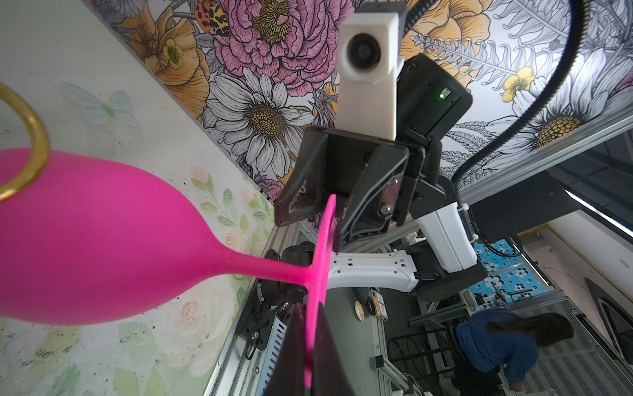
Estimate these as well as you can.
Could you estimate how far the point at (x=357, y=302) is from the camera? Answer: ~77.6 cm
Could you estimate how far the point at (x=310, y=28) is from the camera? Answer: ~52.3 cm
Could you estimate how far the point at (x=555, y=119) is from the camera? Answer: ~53.3 cm
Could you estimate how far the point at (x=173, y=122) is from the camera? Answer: ~53.0 cm
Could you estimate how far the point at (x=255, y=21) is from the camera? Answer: ~53.2 cm
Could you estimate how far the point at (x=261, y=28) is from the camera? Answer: ~53.8 cm
